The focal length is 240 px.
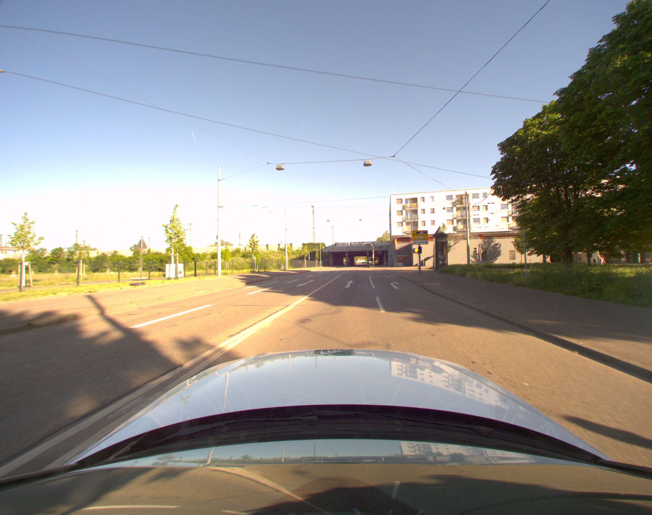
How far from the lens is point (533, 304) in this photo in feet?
24.5

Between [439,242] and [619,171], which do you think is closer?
[619,171]

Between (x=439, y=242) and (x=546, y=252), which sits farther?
(x=439, y=242)

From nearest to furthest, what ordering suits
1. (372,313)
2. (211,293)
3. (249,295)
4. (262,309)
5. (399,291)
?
(372,313)
(262,309)
(249,295)
(399,291)
(211,293)

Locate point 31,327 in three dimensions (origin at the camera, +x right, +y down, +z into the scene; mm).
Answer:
(-7717, 1816, 6298)

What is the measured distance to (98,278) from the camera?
3163cm

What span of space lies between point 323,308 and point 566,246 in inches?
771

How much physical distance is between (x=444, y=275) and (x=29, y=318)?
24.3 meters

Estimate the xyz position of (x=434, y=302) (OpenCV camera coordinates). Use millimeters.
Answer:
(3729, 1656, 8763)

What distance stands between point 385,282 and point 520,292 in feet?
28.5

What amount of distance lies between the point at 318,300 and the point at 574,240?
2026 centimetres

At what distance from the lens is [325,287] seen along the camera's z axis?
14.1 metres

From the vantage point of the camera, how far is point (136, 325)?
6009mm

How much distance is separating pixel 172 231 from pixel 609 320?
23.6 metres

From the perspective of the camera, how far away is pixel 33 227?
20285 mm

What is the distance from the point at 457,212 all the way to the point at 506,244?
471 inches

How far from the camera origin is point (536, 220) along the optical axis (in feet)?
63.7

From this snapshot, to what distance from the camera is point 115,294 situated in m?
11.2

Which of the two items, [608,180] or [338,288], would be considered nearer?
[338,288]

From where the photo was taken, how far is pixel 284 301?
9190mm

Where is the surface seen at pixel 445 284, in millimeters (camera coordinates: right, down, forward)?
(6790, 1652, 14446)

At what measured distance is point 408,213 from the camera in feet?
194

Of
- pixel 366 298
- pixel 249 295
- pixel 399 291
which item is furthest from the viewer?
pixel 399 291
